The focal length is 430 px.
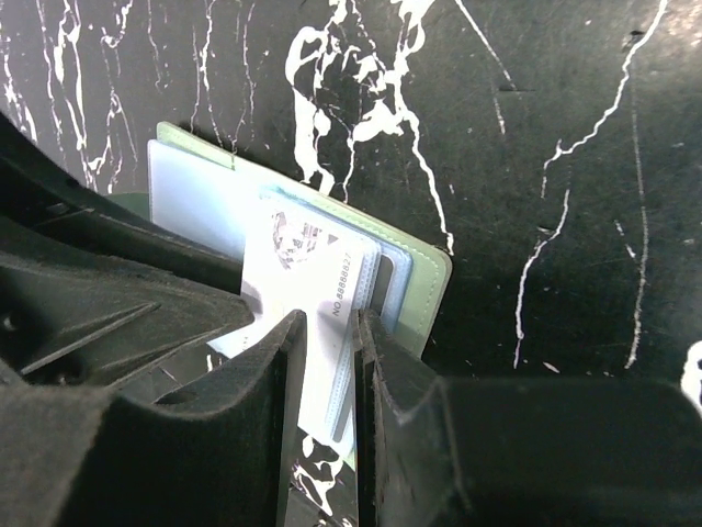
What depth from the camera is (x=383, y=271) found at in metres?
0.14

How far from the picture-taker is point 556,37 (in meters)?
0.10

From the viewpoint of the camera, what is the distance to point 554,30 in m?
0.10

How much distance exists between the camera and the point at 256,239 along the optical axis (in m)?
0.17

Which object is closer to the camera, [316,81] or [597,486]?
[597,486]

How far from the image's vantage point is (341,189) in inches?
6.01

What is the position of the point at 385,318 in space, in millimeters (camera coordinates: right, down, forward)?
(12, 18, 149)

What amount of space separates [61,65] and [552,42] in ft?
0.96

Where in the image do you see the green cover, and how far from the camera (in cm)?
(422, 290), 13.9 cm

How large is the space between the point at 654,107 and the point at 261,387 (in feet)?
0.33

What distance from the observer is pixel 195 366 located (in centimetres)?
26.4

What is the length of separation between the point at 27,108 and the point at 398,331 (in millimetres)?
348

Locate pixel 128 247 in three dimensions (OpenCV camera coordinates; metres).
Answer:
(-0.088, -0.008, 0.170)

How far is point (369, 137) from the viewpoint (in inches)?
5.51

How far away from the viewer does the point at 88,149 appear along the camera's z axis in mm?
277

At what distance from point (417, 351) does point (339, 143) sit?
0.08 metres

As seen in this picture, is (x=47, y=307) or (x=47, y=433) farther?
(x=47, y=307)
